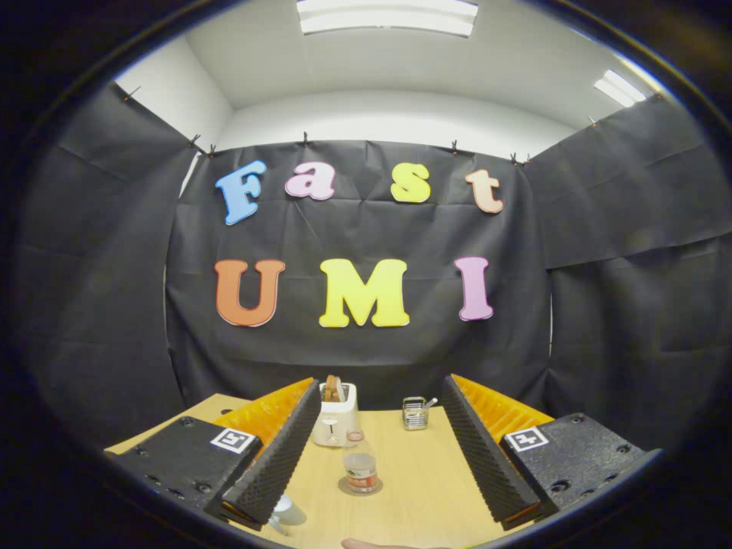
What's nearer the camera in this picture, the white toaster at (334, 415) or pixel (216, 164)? The white toaster at (334, 415)
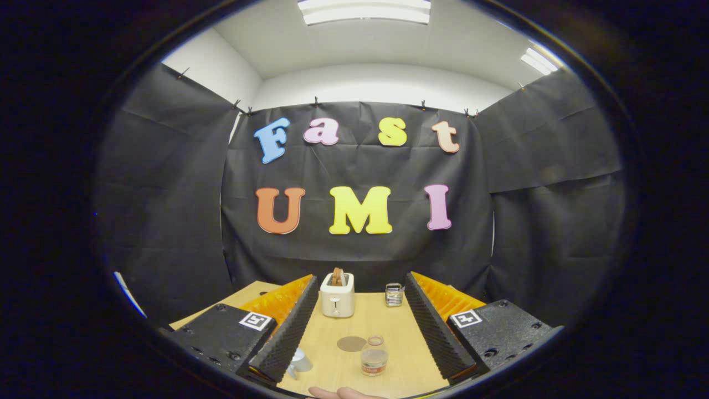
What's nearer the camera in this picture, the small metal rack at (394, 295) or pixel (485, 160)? The small metal rack at (394, 295)
